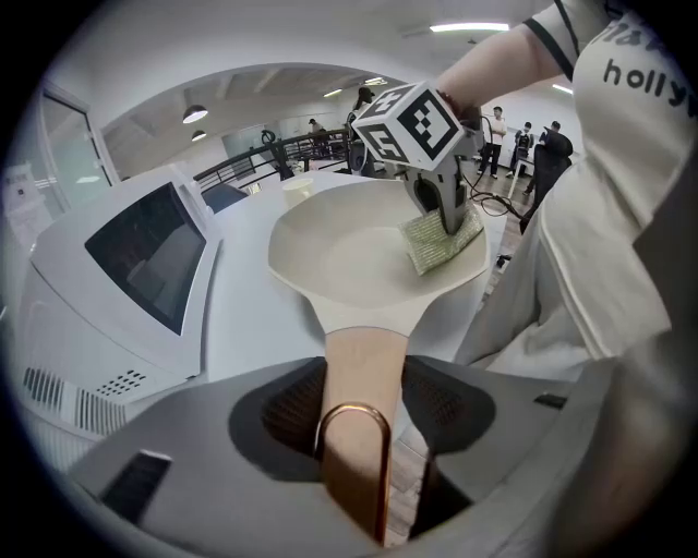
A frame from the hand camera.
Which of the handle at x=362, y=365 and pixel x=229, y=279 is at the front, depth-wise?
handle at x=362, y=365
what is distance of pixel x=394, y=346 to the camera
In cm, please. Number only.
10.3
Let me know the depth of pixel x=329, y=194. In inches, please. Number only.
12.4
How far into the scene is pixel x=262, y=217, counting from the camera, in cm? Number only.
48.6
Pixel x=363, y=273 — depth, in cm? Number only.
27.0
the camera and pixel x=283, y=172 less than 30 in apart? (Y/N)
N.
